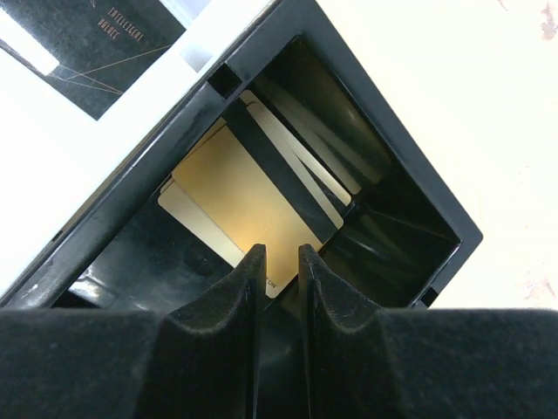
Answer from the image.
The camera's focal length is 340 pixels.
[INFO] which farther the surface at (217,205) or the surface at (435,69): the surface at (435,69)
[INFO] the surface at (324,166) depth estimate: 8 inches
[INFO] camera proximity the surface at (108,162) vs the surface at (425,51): the surface at (108,162)
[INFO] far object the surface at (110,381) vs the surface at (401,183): the surface at (401,183)
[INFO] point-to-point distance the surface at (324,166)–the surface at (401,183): 2 inches
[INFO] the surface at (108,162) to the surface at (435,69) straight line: 8 inches
